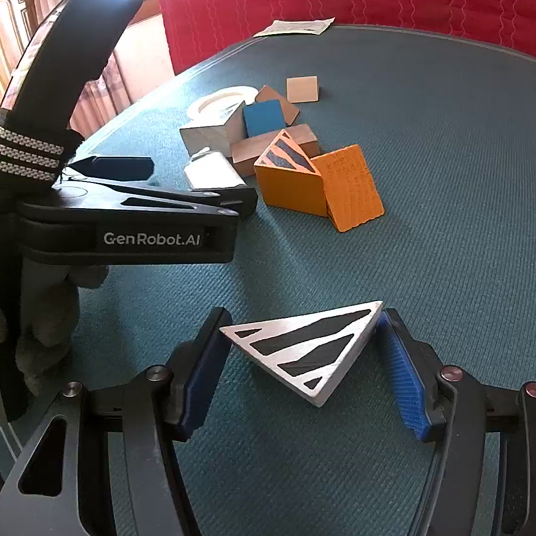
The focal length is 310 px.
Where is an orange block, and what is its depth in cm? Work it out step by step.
Pixel: (289, 181)
Edges: (263, 151), (315, 214)
Size in pixels = sqrt((315 - 263)^2 + (214 - 151)^2) = 82 px
Physical size ≈ 4.6 cm
Distance = focal length * physical size / size in pixels = 310 * 4.6 / 82 = 17.4 cm
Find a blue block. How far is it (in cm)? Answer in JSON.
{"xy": [261, 116], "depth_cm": 22.5}
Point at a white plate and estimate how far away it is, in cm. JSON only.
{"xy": [212, 105], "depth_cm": 25.7}
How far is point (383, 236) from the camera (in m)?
0.16
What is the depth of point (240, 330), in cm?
10.2
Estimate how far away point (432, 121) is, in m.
0.23
